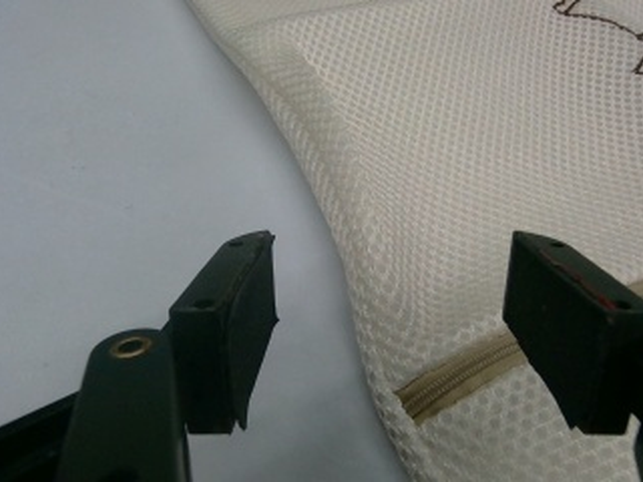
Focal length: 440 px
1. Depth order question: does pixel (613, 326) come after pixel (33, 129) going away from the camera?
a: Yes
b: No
b
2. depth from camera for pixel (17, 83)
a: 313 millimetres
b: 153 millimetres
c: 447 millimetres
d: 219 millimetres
d
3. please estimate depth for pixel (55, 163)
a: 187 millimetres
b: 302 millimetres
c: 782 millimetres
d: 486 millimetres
a
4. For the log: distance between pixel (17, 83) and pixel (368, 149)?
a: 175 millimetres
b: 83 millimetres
a
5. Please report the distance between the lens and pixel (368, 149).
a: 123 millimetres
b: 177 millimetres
b
